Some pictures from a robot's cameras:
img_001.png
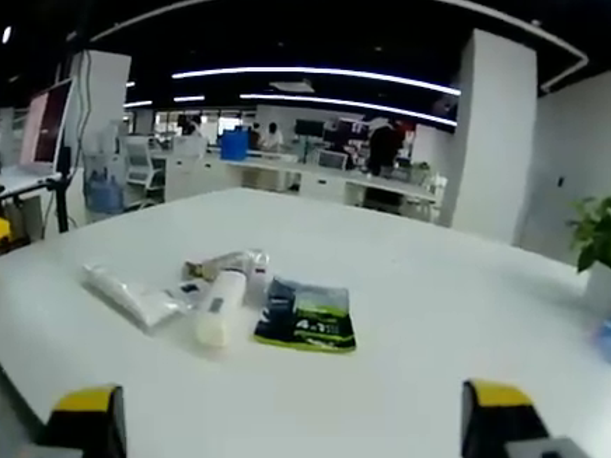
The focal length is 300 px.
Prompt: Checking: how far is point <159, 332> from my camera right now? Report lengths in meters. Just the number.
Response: 0.284

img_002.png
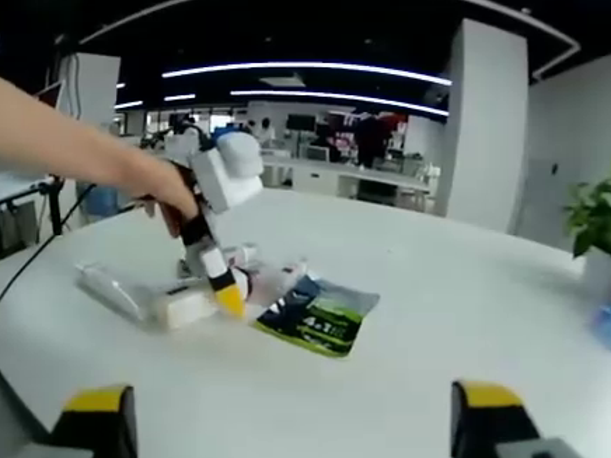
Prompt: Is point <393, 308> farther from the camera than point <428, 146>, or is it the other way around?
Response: point <428, 146>

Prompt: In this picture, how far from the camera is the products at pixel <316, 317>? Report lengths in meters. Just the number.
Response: 0.347

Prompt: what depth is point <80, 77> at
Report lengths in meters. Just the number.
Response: 3.080

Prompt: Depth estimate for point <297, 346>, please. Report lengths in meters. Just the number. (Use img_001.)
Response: 0.300

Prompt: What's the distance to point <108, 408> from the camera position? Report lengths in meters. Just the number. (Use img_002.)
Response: 0.067

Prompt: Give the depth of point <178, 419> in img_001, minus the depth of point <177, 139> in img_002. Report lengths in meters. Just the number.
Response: -2.748

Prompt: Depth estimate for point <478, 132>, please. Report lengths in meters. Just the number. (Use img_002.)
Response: 2.253

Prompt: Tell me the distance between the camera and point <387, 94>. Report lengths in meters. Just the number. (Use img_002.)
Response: 5.052

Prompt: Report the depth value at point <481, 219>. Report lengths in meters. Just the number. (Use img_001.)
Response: 2.435

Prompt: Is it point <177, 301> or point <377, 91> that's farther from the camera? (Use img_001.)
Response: point <377, 91>

